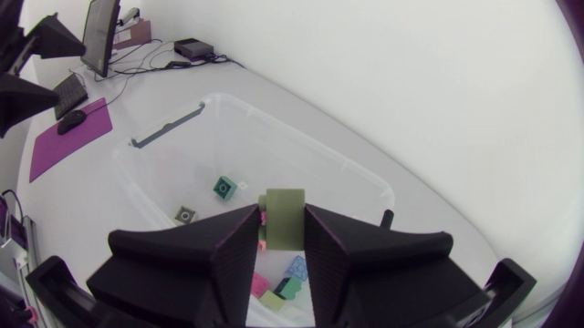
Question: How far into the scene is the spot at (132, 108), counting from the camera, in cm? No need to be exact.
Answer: 51

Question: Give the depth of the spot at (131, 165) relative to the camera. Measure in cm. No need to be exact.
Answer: 20

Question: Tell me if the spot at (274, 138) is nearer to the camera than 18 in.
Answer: yes

